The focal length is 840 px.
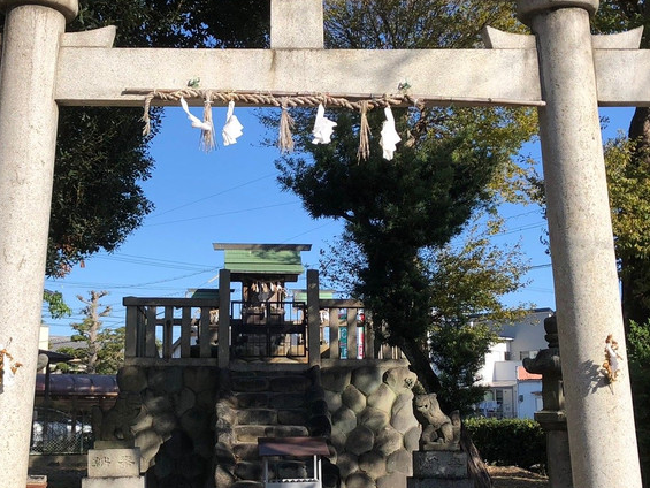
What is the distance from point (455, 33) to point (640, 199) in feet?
30.6

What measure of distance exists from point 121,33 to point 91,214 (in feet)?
7.45

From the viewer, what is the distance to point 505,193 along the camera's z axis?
17.1 meters

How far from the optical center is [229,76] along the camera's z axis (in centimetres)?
540

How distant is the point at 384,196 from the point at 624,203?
3.29m

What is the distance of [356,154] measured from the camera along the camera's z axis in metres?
12.2

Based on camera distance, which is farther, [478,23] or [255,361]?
[478,23]

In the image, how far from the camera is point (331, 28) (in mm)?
20496

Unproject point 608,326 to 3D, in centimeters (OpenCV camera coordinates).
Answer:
(166, 49, 499)

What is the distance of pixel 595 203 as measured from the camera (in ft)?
16.9

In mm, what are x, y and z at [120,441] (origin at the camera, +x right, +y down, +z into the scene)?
(-3436, 3310, 13801)

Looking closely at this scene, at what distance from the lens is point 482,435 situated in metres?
21.8

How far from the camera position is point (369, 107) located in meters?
5.50

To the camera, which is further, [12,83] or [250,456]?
[250,456]

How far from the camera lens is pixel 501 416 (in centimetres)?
4352

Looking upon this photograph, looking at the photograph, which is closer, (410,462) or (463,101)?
(463,101)

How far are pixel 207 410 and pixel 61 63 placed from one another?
9732mm

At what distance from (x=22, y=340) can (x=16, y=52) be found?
5.84 feet

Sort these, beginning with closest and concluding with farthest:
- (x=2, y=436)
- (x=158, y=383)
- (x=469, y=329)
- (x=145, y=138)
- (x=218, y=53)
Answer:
(x=2, y=436), (x=218, y=53), (x=145, y=138), (x=158, y=383), (x=469, y=329)

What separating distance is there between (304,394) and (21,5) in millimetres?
9954

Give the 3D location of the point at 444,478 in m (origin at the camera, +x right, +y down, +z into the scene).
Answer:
(1.53, 3.01, 10.71)

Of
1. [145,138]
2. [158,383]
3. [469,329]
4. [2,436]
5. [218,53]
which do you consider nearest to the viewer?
[2,436]

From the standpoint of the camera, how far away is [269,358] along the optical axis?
16.1 meters
